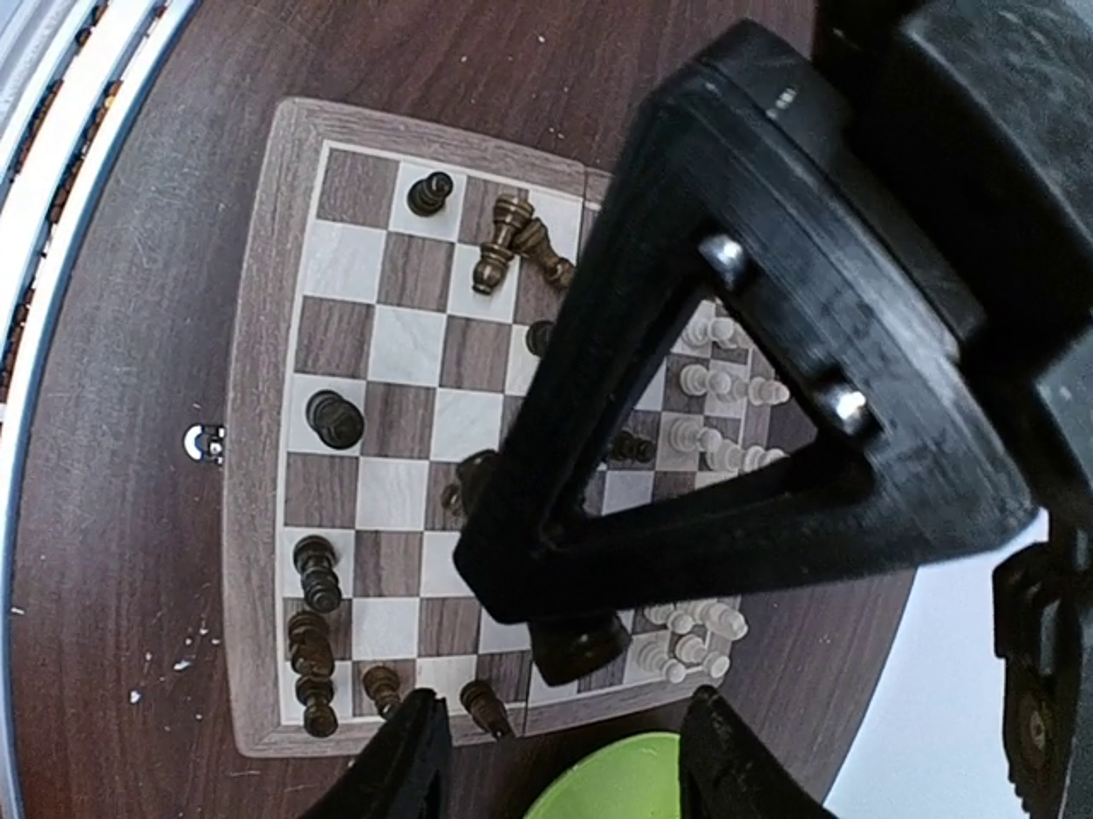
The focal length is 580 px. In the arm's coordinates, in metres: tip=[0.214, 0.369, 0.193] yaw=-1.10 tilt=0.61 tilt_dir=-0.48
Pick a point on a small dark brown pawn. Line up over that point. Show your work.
Small dark brown pawn: at (480, 700)
Where the gripper would land: (374, 517)
Error right in the picture ≈ 0.036 m
Error up in the picture ≈ -0.090 m
Picture right, in the arm's axes = (cos(yaw), sin(yaw)) = (cos(-1.10), sin(-1.10)) = (0.454, -0.891)
Picture up, in the arm's axes = (-sin(yaw), cos(yaw)) = (0.891, 0.454)
Move = error right × picture right + error up × picture up = 0.036 × (0.454, -0.891) + (-0.090) × (0.891, 0.454) = (-0.064, -0.073) m
Target = tip + move = (0.214, 0.369) + (-0.064, -0.073) = (0.150, 0.296) m
Distance to move = √((-0.064)² + (-0.073)²) = 0.097 m
Already lined up (within 0.02 m)? 0.097 ≥ 0.02, so no
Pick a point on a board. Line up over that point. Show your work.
Board: at (362, 307)
Where the gripper would land: (374, 517)
Error right in the picture ≈ -0.002 m
Error up in the picture ≈ 0.085 m
Picture right, in the arm's axes = (cos(yaw), sin(yaw)) = (cos(-1.10), sin(-1.10)) = (0.454, -0.891)
Picture up, in the arm's axes = (-sin(yaw), cos(yaw)) = (0.891, 0.454)
Move = error right × picture right + error up × picture up = -0.002 × (0.454, -0.891) + 0.085 × (0.891, 0.454) = (0.075, 0.040) m
Target = tip + move = (0.214, 0.369) + (0.075, 0.040) = (0.289, 0.409) m
Distance to move = √(0.075² + 0.040²) = 0.085 m
Already lined up (within 0.02 m)? 0.085 ≥ 0.02, so no
